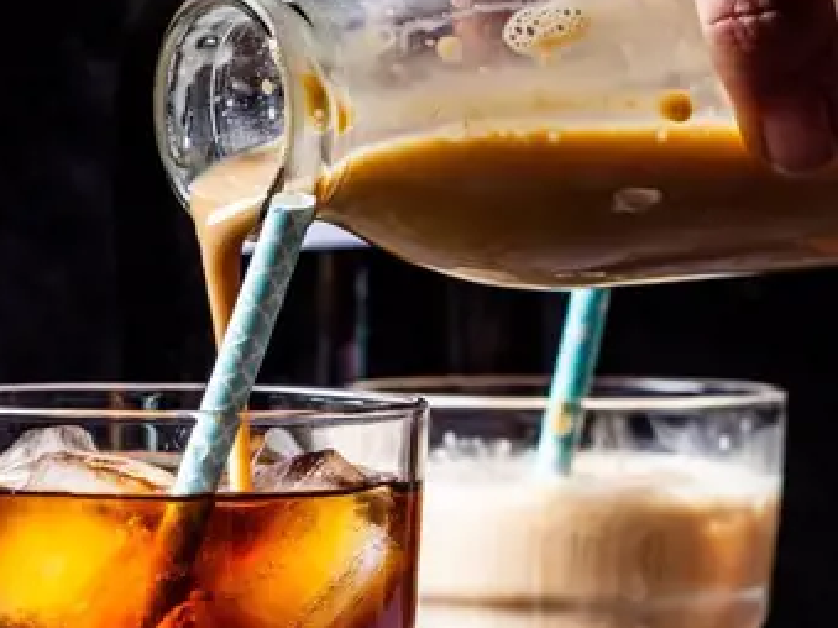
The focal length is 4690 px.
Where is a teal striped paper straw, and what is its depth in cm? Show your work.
Location: (243, 344)
Edges: (191, 495), (295, 194)
Size in the image = sqrt((295 - 191)^2 + (495 - 194)^2) = 318 px
True size ≈ 5.0 cm
Distance from the camera = focal length * true size / size in the image = 4690 * 5.0 / 318 = 73.7 cm
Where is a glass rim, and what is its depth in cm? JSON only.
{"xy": [132, 411], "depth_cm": 76.2}
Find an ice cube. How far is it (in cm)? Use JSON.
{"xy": [307, 572], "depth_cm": 74.1}
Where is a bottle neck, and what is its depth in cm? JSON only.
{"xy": [245, 90], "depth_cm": 79.8}
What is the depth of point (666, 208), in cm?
80.3
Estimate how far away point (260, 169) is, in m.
0.788
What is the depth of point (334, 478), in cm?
74.6
